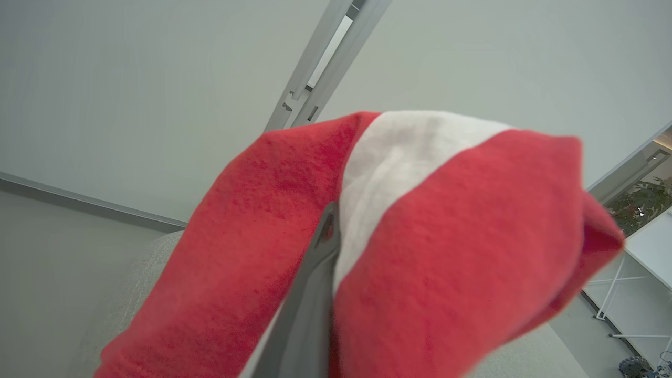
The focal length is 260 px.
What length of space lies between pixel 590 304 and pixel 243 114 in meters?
4.196

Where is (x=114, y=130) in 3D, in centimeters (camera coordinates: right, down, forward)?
(-42.5, -11.1, 47.9)

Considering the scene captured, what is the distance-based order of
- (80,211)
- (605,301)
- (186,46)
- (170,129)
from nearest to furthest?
(186,46)
(170,129)
(80,211)
(605,301)

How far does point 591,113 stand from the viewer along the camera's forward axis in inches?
26.00

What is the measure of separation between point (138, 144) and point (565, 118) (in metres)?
1.017

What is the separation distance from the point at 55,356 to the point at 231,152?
0.458 meters

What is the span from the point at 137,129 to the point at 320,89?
364mm

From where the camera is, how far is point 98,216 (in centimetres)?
58.6

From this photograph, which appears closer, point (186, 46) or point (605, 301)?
point (186, 46)

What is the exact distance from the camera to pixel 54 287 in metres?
0.449

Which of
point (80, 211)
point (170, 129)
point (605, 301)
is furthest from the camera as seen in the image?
point (605, 301)

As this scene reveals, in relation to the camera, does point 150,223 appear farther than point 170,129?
Yes

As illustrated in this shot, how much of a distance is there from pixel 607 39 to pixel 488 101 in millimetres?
284

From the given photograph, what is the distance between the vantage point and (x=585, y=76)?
1.918 feet

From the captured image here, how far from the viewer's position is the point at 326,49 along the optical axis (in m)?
0.468

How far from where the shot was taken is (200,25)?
1.334 feet

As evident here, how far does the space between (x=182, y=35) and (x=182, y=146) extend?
0.211 meters

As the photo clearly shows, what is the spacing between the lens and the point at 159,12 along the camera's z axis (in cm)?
38.4

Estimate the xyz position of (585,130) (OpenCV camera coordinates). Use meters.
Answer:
(0.698, -0.160, 0.695)

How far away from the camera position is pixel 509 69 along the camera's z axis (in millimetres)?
545

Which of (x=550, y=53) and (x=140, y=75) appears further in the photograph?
(x=550, y=53)

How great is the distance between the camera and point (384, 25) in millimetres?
454

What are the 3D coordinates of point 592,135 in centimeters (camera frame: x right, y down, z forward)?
(74.3, -15.1, 71.5)
